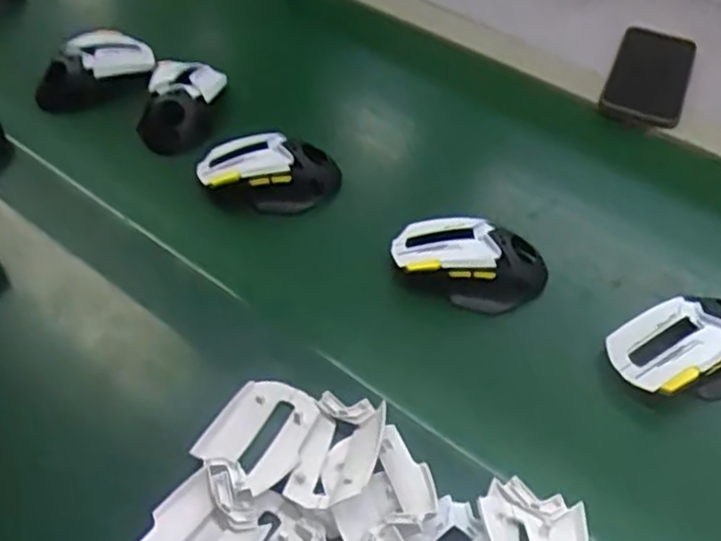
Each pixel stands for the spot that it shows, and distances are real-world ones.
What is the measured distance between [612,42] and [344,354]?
0.504 m

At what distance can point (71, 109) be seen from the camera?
0.656 metres

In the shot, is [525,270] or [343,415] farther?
[525,270]

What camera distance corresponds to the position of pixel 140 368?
0.522m

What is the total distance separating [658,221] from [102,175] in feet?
1.566

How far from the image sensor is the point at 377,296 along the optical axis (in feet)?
1.795

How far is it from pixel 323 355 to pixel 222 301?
87 millimetres

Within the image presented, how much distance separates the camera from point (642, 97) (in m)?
0.692

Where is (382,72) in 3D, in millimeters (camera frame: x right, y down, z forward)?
(23, -205, 735)

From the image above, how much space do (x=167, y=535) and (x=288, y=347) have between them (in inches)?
6.52

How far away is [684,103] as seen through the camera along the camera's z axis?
68.2cm

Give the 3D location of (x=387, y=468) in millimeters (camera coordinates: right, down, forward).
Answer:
(17, 121, 436)

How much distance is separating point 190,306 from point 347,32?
1.590 ft

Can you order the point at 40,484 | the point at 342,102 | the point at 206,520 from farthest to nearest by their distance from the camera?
the point at 342,102, the point at 40,484, the point at 206,520

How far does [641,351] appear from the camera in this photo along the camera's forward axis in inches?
19.44

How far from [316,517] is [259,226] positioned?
0.851 ft

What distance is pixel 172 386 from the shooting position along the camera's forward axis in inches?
20.59

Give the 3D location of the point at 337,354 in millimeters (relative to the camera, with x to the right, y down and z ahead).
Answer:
(-17, 63, 535)

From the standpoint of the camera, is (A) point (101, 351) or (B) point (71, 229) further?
(B) point (71, 229)

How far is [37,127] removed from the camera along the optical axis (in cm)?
65.9

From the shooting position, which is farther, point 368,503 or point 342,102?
point 342,102

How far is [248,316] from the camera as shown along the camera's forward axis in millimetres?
539

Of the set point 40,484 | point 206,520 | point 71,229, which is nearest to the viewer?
point 206,520
